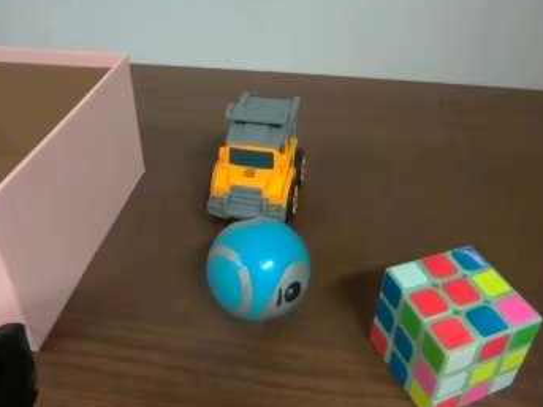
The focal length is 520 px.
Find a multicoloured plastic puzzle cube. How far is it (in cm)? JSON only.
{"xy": [455, 323], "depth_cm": 23.9}
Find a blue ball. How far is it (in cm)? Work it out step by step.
Location: (258, 258)
Edge pixels: (208, 270), (309, 270)
Apparent size = 309 - 208 = 101 px
Physical size ≈ 5.7 cm
Distance = focal length × physical size / apparent size = 520 × 5.7 / 101 = 29.3 cm
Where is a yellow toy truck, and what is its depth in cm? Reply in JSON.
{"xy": [258, 174], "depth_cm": 36.0}
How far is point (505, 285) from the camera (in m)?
0.260
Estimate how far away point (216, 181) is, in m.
0.362
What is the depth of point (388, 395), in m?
0.269
